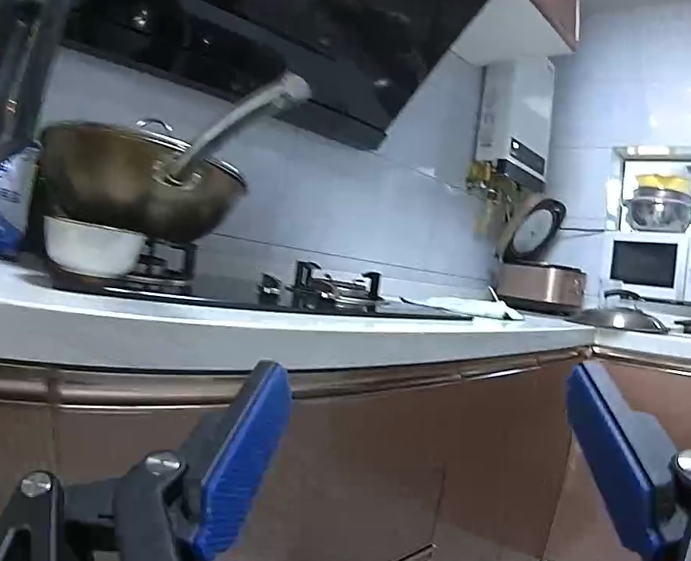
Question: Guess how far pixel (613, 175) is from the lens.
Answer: I'd say 1.59 metres.

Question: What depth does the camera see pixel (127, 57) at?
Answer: 0.77 metres, roughly.

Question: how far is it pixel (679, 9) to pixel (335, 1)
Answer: Roughly 1.61 metres in a straight line.

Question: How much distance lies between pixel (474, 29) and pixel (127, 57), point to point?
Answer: It's about 1.02 metres.

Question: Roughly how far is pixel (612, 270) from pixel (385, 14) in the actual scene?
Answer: Close to 1.25 metres.

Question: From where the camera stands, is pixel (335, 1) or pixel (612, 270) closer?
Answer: That's pixel (335, 1).

